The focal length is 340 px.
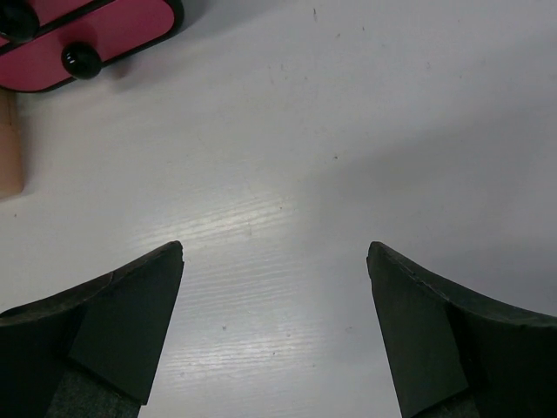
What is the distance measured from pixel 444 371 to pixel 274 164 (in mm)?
218

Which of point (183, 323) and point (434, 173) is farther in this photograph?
point (183, 323)

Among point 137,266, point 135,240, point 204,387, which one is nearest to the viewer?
point 137,266

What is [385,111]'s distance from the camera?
260mm

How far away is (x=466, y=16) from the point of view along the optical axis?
249 millimetres

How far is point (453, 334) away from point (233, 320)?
0.23 metres

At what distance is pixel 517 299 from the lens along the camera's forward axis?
22.8 centimetres

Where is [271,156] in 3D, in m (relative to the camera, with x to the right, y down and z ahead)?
(-0.011, -0.041, 0.279)

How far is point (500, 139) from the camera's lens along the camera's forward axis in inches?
9.42

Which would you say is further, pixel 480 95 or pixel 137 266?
pixel 480 95

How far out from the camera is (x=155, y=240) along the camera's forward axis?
0.977 ft

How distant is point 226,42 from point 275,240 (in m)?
0.18

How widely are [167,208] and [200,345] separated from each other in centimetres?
11.8

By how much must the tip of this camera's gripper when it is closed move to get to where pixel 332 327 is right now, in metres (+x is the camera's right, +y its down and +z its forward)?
(0.041, 0.071, 0.106)

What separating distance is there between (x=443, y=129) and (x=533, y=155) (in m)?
0.06

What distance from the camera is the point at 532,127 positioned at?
0.23 m

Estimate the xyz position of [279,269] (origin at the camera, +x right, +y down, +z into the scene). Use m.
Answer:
(-0.004, 0.049, 0.269)

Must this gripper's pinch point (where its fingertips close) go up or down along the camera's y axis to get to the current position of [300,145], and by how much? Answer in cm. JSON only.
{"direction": "up", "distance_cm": 6.7}

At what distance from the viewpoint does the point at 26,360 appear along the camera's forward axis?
0.06 metres

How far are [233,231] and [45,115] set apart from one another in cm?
23.6

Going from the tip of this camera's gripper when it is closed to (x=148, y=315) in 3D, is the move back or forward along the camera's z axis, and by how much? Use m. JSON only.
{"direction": "back", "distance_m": 0.035}

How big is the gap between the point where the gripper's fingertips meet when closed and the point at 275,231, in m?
0.12

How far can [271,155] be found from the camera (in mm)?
279

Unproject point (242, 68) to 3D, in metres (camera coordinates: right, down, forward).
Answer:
(-0.037, -0.119, 0.292)

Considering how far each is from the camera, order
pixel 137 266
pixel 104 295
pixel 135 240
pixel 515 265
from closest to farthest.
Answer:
1. pixel 104 295
2. pixel 137 266
3. pixel 515 265
4. pixel 135 240

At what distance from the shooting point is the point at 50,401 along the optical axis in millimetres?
71

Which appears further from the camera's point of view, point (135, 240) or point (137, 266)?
point (135, 240)
